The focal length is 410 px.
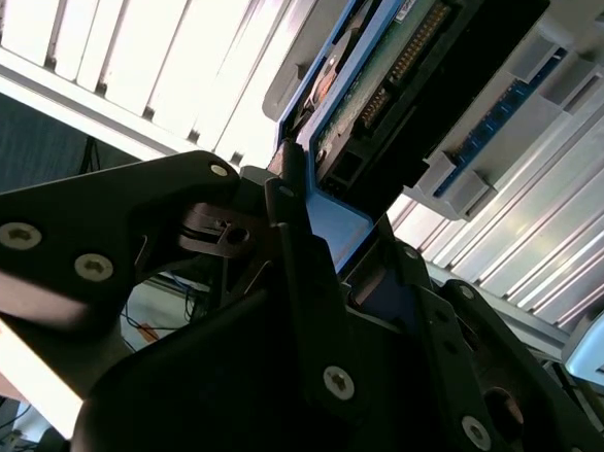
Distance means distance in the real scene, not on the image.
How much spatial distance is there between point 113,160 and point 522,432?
51.58 inches

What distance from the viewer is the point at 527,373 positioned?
9.9cm

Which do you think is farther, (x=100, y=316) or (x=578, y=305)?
(x=578, y=305)

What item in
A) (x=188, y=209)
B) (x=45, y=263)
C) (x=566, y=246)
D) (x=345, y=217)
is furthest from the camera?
(x=566, y=246)

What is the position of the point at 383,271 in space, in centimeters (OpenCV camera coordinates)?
(2.4, 1.3, 12.2)

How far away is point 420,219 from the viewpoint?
0.383 metres

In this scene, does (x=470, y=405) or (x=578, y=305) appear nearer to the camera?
(x=470, y=405)

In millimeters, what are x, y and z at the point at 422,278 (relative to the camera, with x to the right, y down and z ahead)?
(34, 15, 116)

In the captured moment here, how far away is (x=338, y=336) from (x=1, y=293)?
0.055 metres

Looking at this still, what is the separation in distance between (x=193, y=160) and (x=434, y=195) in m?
0.269

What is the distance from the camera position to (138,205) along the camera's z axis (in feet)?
0.277

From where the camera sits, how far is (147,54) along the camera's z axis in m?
0.303

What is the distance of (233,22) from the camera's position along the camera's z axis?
290 millimetres

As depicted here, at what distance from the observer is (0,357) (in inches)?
2.66

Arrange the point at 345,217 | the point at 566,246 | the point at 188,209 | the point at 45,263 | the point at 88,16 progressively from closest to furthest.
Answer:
the point at 45,263, the point at 188,209, the point at 345,217, the point at 88,16, the point at 566,246

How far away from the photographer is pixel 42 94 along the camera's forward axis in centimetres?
31.9

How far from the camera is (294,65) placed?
30.1 centimetres

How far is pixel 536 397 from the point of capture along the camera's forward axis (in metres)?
0.094

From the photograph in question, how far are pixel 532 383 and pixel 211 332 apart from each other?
0.077 metres

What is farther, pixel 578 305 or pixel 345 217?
pixel 578 305

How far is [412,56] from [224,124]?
24.7cm

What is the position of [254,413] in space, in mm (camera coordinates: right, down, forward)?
(-7, 28, 62)

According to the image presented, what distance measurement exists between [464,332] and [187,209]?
0.269 feet
